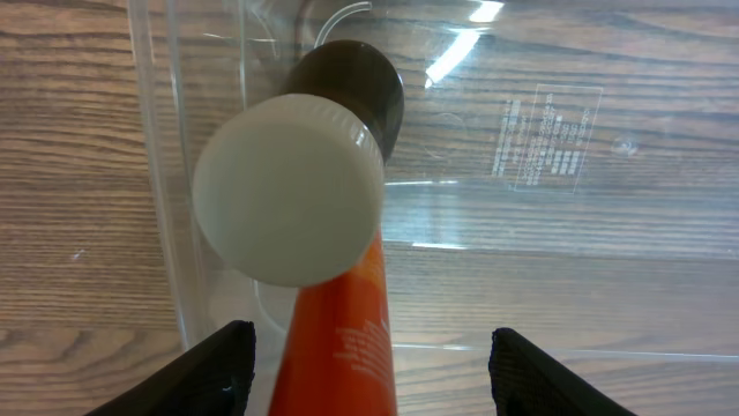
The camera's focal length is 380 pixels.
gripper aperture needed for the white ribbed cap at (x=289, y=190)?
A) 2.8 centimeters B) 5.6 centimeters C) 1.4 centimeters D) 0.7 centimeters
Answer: A
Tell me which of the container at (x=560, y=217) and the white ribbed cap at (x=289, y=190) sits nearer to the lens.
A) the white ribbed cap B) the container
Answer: A
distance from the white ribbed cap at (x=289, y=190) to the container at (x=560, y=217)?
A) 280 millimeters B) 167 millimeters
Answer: B
